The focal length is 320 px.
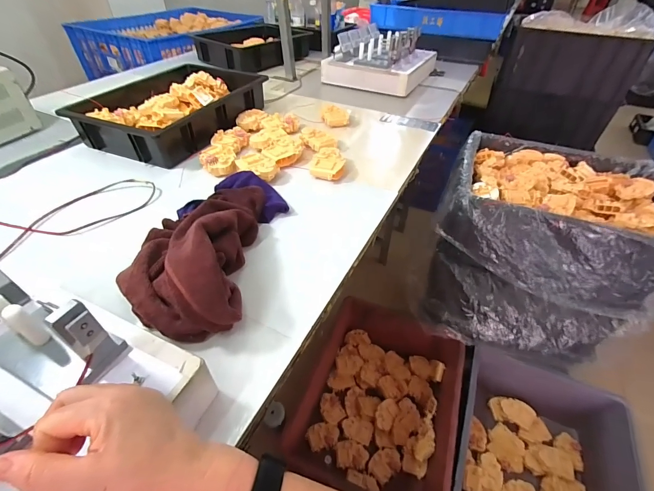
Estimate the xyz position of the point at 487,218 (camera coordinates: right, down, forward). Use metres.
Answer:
(0.386, -0.066, 0.781)

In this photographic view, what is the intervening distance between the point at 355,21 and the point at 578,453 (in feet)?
6.646

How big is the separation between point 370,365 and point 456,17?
146.3cm

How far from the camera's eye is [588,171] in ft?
3.106

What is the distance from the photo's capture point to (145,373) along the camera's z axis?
311 mm

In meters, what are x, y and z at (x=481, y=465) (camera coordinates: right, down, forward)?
(0.440, 0.627, 0.924)

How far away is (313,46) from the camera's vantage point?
1.427 metres

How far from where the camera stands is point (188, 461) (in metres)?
0.234

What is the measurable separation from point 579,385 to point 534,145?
72.6 cm

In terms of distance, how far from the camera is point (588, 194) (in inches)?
34.38

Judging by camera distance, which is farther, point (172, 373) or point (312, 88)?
point (312, 88)

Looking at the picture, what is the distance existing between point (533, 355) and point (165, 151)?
115.1cm

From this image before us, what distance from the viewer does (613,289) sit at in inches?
30.31

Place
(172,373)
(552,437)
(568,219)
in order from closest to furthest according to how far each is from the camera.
(172,373)
(568,219)
(552,437)

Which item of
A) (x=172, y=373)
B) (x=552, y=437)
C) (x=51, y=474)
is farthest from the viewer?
(x=552, y=437)

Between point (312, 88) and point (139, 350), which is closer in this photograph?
point (139, 350)

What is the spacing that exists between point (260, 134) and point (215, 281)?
0.503m

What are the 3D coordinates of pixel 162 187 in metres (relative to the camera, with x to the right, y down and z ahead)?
(-0.332, -0.116, 0.653)

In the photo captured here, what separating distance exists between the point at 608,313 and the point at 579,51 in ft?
3.668

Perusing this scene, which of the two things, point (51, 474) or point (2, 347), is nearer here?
point (51, 474)

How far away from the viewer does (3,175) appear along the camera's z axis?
2.338 ft

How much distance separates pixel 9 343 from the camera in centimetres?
31.7

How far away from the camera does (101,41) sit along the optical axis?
1395 millimetres
